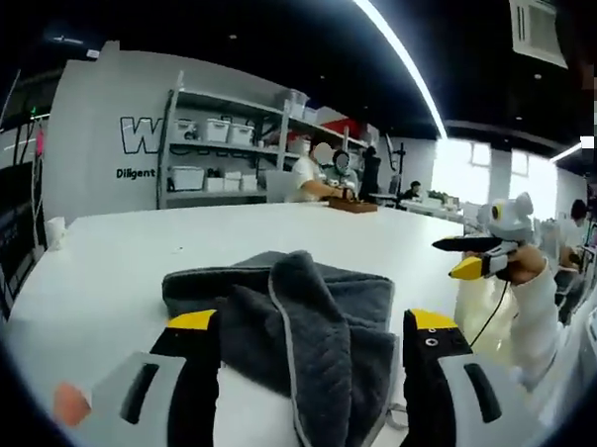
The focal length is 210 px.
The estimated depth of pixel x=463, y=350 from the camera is 60 mm.
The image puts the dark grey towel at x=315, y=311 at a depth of 262 mm.
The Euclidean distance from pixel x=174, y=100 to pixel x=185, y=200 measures 1327 mm.
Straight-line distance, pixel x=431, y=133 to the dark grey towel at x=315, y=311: 6721 mm.
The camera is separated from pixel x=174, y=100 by 1549 mm.
